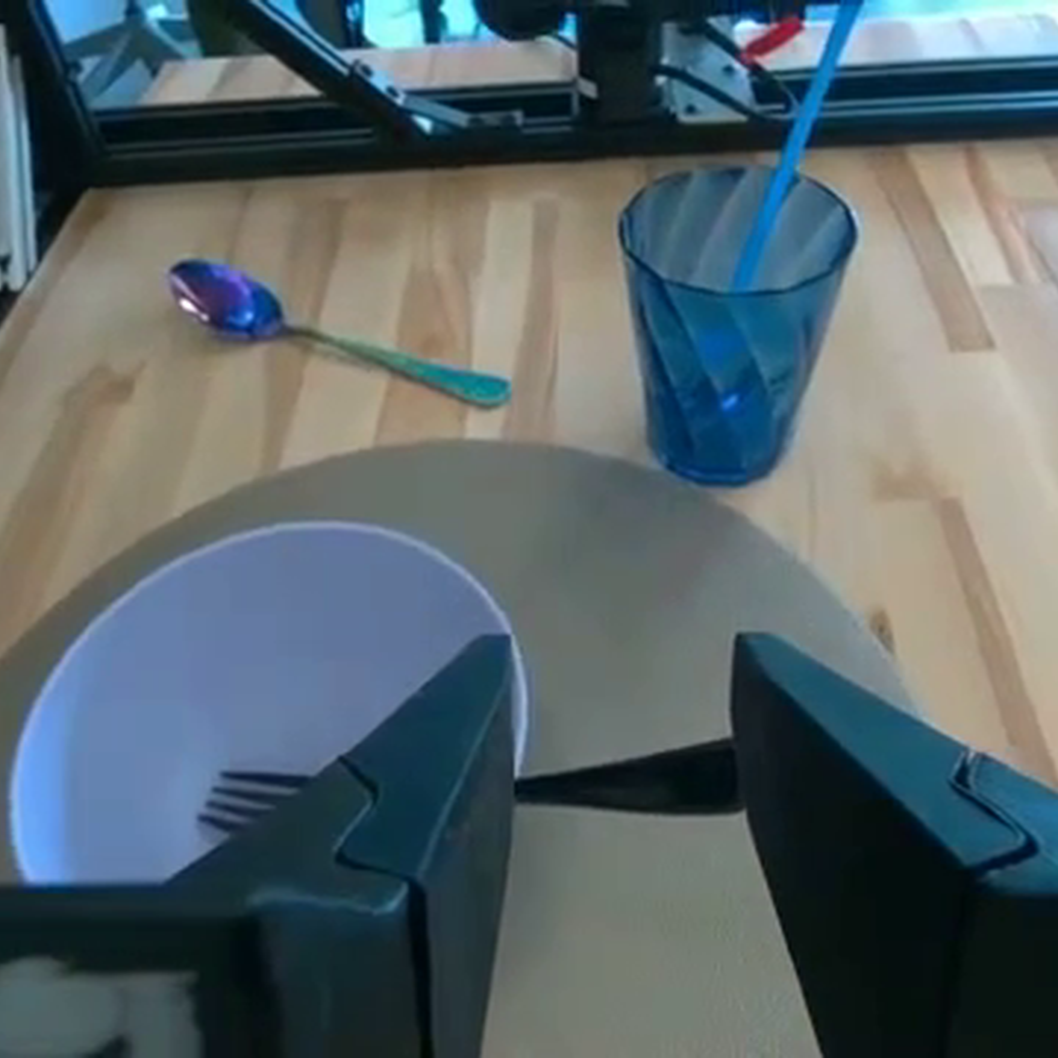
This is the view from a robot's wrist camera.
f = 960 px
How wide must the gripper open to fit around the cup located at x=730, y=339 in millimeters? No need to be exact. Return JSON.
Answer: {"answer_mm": 72}
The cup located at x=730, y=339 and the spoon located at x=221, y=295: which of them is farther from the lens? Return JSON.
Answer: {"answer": "spoon"}
